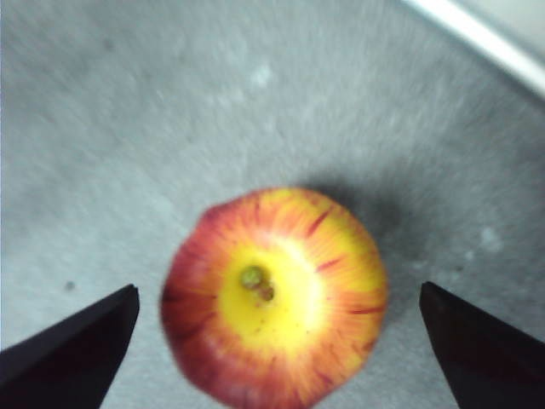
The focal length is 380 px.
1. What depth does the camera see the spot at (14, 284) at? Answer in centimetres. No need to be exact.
19 centimetres
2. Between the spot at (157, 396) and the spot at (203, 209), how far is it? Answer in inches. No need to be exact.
3 inches
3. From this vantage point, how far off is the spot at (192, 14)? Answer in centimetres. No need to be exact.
19 centimetres
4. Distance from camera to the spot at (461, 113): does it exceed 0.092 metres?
Yes
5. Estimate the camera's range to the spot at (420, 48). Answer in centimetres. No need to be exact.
17 centimetres
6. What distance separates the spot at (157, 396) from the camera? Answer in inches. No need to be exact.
7 inches
